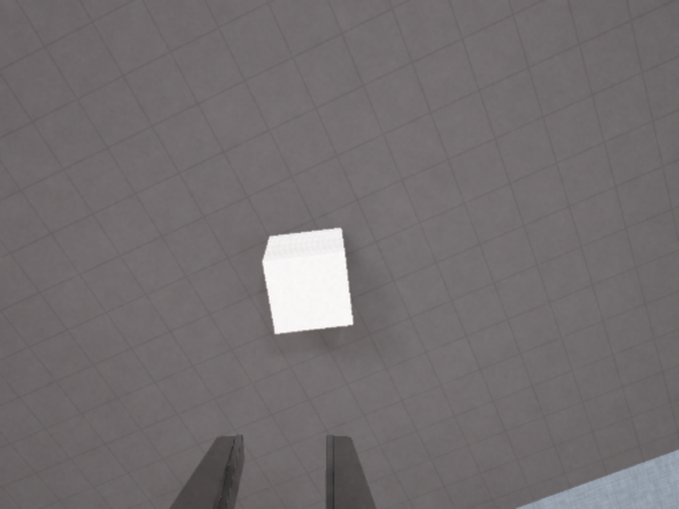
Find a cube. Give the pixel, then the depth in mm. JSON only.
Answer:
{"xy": [308, 281], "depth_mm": 166}

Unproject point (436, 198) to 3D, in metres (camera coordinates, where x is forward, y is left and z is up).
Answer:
(0.185, -0.036, 0.021)

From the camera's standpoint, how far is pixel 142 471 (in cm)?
22.4

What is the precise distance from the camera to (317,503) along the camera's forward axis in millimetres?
235

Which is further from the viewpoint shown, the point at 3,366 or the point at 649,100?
the point at 3,366

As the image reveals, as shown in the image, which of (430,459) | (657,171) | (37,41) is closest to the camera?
(37,41)

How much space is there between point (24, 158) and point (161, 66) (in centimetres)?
5.9

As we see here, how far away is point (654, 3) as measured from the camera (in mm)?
165

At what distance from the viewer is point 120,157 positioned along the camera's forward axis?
17.6cm

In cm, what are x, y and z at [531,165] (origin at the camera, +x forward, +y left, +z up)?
(18.3, -6.9, 3.2)

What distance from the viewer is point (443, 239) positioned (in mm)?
191

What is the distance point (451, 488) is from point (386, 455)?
3.7 centimetres

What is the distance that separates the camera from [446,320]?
20.3 cm

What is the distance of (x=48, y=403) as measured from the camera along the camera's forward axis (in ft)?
0.688

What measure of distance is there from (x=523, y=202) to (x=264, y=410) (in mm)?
135

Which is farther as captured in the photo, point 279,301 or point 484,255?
point 484,255

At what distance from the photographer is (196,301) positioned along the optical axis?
19.6cm

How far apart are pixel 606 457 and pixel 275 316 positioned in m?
0.174
